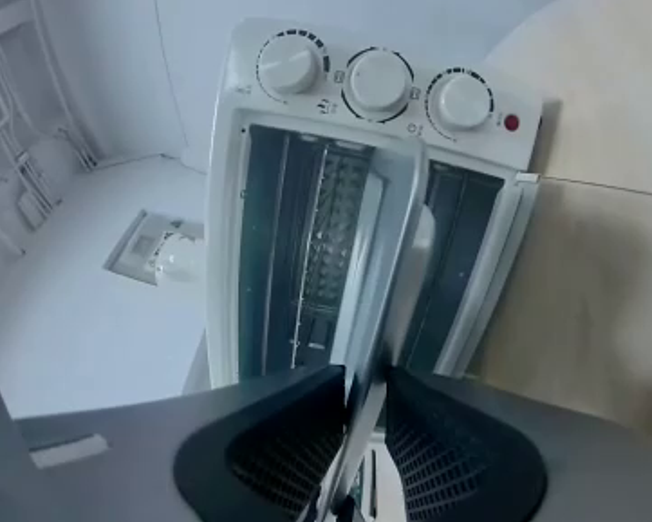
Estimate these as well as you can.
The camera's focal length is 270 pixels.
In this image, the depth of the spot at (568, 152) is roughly 5.8 inches.
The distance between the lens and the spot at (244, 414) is 2.7 inches.
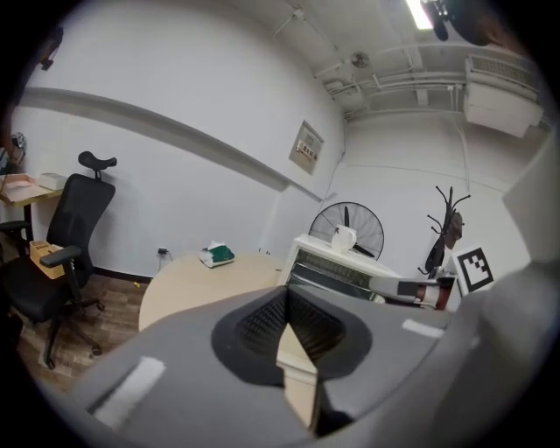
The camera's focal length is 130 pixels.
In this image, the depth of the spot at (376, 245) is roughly 44.2 inches.
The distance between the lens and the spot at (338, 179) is 70.3 inches.
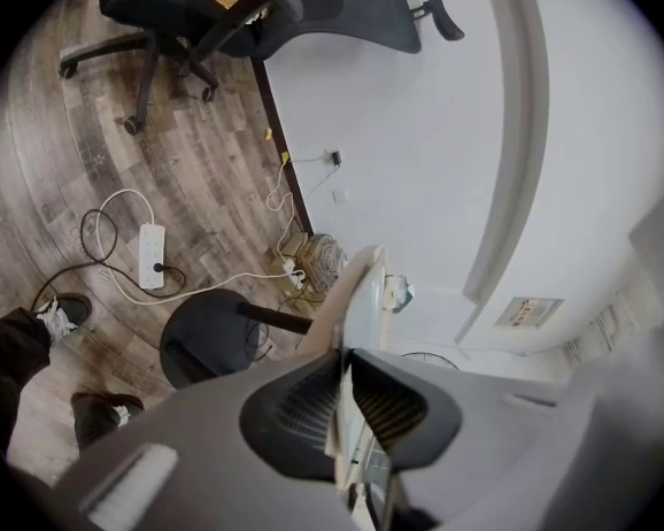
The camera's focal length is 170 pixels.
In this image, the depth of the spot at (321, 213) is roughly 47.5 inches.
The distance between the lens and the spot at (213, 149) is 25.4 inches.
